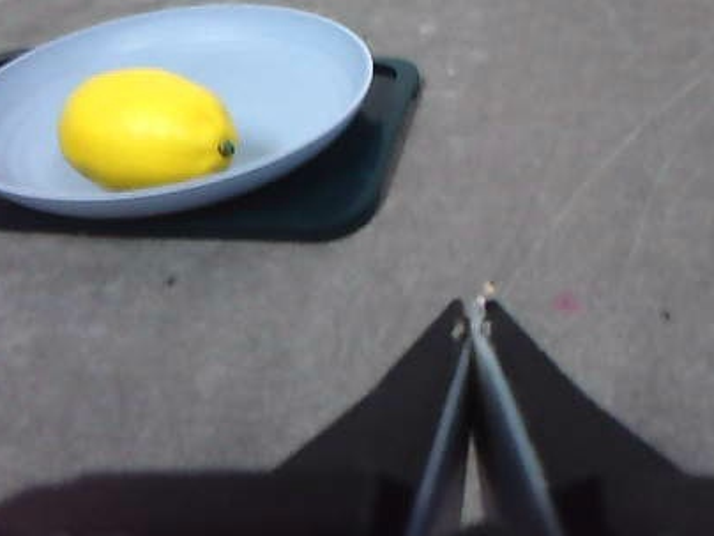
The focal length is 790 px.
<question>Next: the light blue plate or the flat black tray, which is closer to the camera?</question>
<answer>flat black tray</answer>
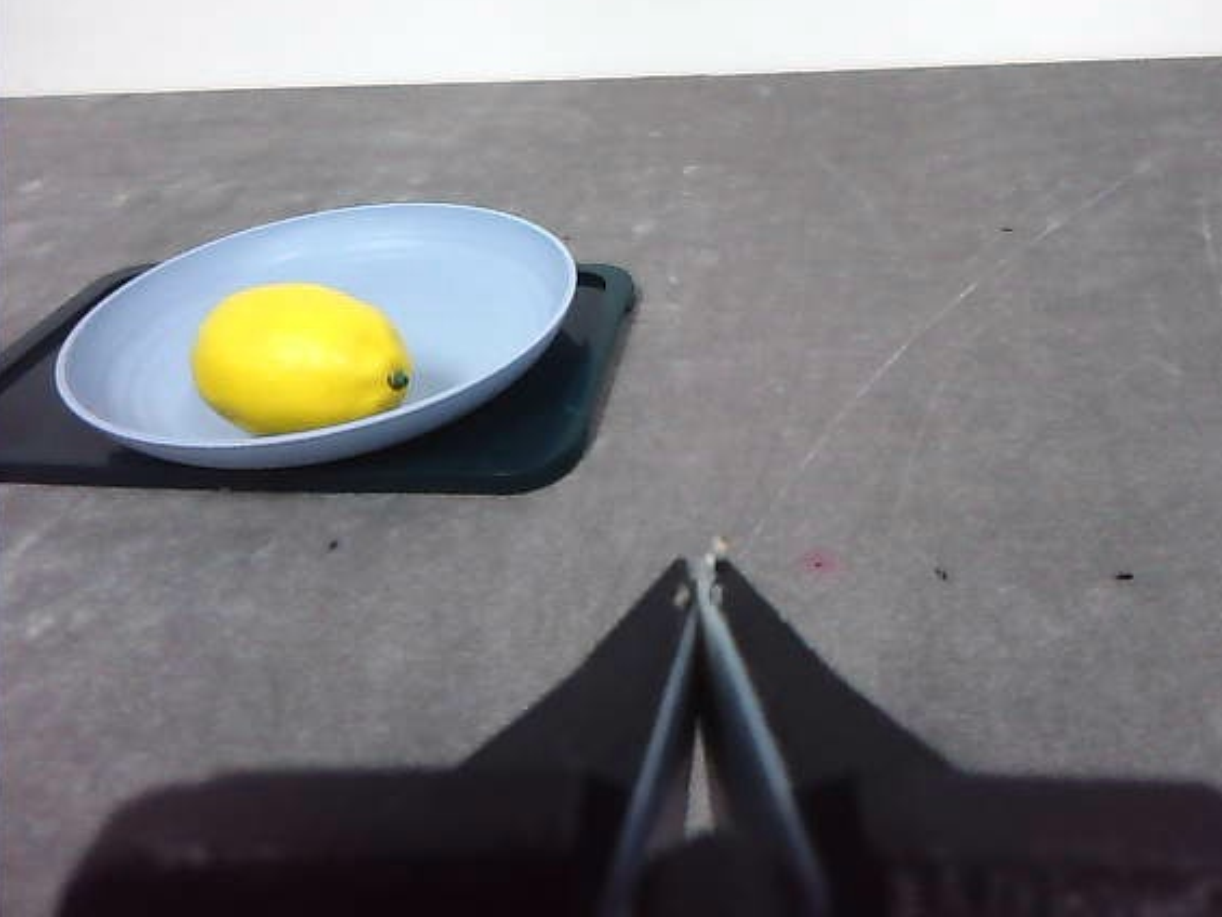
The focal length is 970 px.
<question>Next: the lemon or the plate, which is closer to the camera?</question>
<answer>lemon</answer>
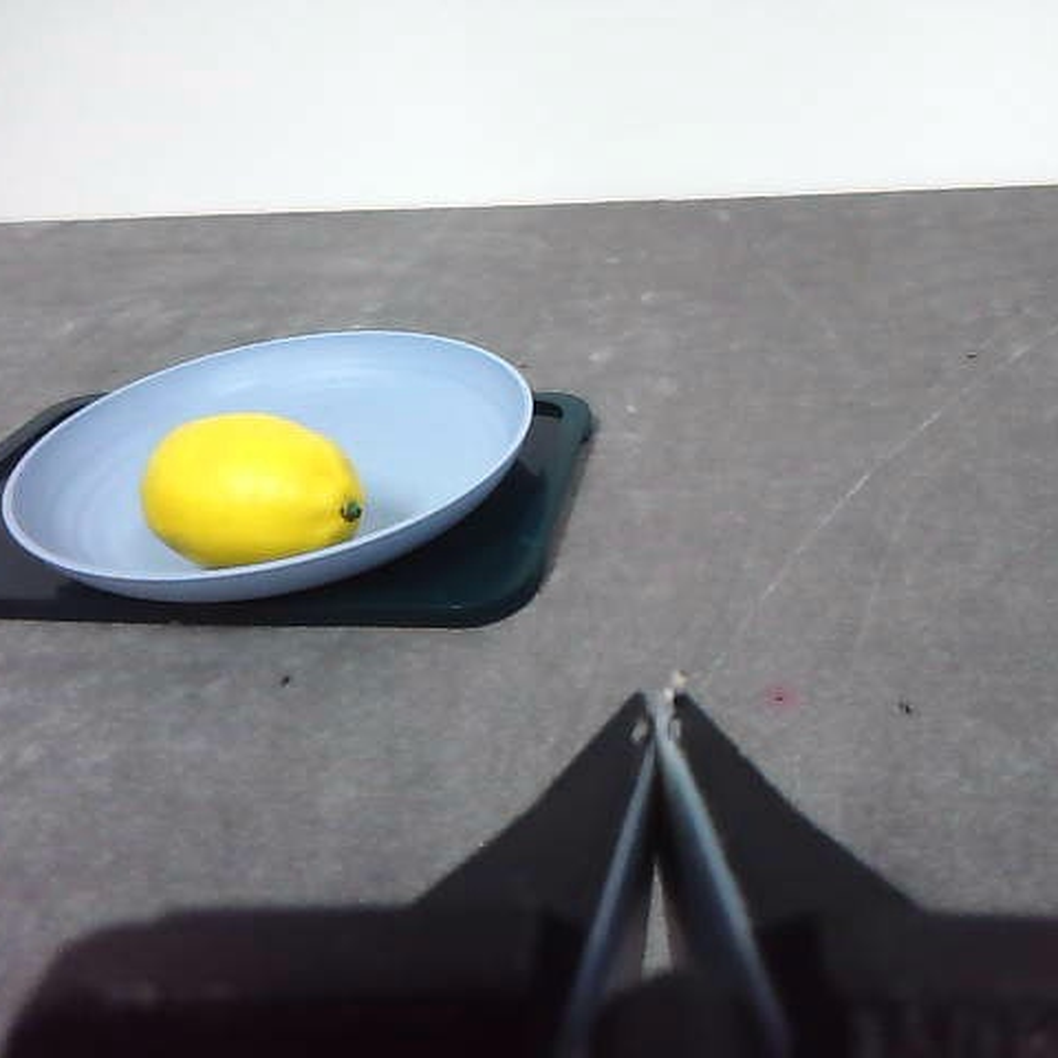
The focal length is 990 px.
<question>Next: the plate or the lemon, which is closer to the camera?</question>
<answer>lemon</answer>
